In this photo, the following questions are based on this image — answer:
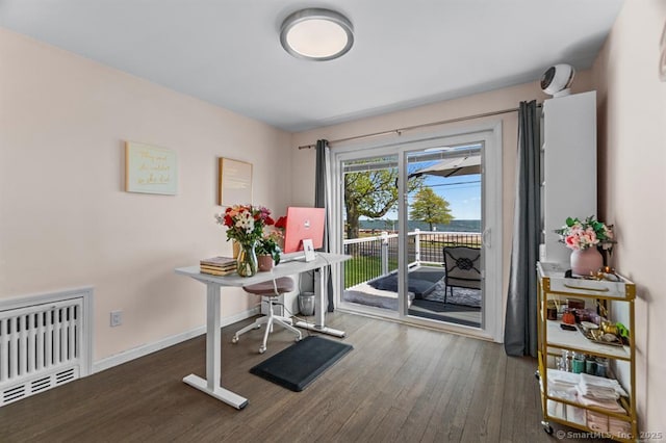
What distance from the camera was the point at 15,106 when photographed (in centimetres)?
190

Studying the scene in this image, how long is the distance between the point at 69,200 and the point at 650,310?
3574 mm

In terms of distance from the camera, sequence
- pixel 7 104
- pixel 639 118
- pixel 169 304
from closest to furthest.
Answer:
pixel 639 118
pixel 7 104
pixel 169 304

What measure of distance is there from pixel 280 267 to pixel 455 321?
6.74ft

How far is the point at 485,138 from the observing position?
2.86 meters

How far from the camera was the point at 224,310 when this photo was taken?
10.7 ft

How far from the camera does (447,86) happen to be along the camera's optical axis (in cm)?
270

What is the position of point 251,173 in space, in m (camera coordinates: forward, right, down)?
(3.53, -0.99, -0.59)

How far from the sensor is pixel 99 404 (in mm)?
1880

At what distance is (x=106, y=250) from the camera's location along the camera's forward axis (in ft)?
7.60

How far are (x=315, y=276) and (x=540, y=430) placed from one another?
7.03 ft

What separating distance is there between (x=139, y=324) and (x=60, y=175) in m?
1.34

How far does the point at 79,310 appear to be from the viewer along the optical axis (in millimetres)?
2156

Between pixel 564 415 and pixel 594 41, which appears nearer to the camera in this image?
pixel 564 415

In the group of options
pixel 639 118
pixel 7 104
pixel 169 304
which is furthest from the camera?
pixel 169 304

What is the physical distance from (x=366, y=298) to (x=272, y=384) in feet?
6.64

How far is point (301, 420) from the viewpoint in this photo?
1.75 meters

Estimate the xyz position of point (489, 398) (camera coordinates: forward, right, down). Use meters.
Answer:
(1.94, 1.05, 1.19)

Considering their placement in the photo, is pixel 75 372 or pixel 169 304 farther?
pixel 169 304

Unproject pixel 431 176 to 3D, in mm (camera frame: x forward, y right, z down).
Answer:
(3191, 1083, -498)

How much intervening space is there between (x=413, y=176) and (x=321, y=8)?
2023mm

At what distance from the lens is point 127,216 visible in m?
2.44

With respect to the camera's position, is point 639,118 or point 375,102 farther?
point 375,102
